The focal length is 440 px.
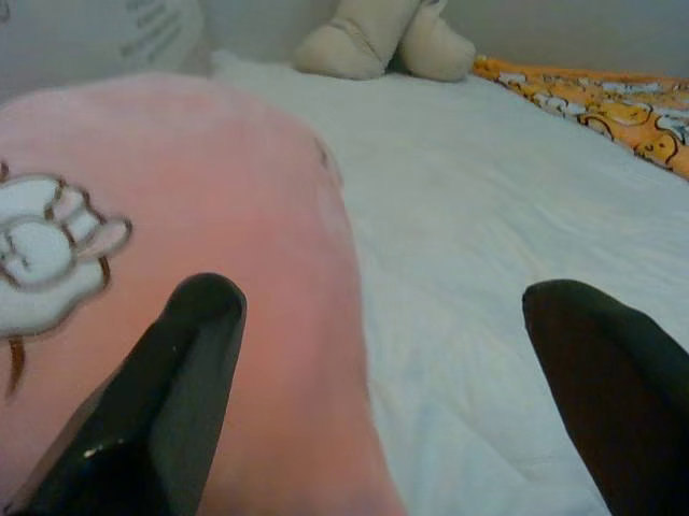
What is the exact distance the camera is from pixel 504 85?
1.19m

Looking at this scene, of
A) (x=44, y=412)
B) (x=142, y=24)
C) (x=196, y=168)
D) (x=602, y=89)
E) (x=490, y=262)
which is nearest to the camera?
(x=44, y=412)

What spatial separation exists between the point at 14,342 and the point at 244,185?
0.13m

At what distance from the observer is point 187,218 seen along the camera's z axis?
210 millimetres

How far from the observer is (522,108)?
0.98m

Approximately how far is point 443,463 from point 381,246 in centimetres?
22.6

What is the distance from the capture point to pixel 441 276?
408 mm

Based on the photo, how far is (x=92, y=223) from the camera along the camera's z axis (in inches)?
7.30

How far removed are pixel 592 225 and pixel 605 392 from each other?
21.42 inches

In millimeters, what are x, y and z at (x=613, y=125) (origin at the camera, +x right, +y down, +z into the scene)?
(548, -278, 908)

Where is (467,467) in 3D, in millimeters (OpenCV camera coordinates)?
(69, 122, 256)

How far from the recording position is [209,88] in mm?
334

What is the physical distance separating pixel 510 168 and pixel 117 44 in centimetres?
55.7

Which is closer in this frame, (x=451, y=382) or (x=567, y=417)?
(x=567, y=417)

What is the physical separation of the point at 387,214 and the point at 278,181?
24.7 centimetres

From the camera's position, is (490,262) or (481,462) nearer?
(481,462)

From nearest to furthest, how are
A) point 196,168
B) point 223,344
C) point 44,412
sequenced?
1. point 223,344
2. point 44,412
3. point 196,168

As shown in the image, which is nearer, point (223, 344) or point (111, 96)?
point (223, 344)

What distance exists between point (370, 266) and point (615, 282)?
0.835 feet

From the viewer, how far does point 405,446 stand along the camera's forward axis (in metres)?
0.26

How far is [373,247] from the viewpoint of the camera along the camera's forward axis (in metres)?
0.43

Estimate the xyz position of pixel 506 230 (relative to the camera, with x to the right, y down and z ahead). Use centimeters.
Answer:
(18.2, -3.3, 50.7)

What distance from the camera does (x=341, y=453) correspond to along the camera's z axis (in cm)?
18.6
